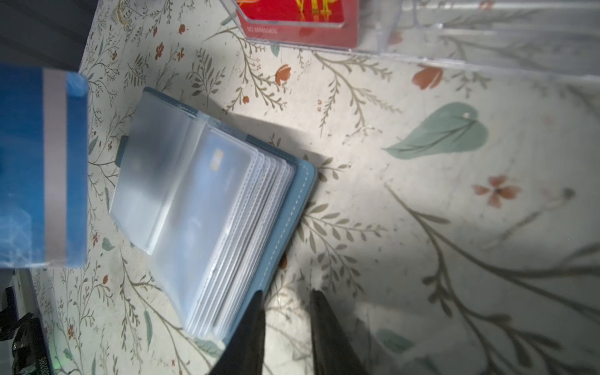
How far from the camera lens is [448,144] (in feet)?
0.270

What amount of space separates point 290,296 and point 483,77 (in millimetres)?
121

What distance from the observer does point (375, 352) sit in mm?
85

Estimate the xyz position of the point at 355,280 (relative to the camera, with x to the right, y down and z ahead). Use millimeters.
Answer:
(29, 40, 93)

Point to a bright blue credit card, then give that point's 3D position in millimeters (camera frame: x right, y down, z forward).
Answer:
(42, 166), at (-107, -7, 92)

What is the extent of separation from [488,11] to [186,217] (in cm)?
16.7

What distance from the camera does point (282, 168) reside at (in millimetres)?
100

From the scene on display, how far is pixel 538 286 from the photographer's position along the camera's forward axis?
66mm

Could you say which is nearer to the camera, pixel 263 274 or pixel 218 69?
pixel 263 274

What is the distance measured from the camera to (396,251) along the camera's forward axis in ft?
0.283

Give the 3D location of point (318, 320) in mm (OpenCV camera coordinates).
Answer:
(11, 49, 79)

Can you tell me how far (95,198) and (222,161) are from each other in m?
0.249

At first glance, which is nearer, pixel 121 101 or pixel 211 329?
pixel 211 329

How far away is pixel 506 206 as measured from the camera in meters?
0.072

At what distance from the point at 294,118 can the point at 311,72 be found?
2.6 centimetres

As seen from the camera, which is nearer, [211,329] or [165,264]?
[211,329]

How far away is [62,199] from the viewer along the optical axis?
9.3 centimetres

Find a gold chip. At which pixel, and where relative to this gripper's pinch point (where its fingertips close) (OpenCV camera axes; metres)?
(217, 158), offset (-0.038, -0.063, 0.021)

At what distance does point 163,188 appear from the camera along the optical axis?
5.44 inches
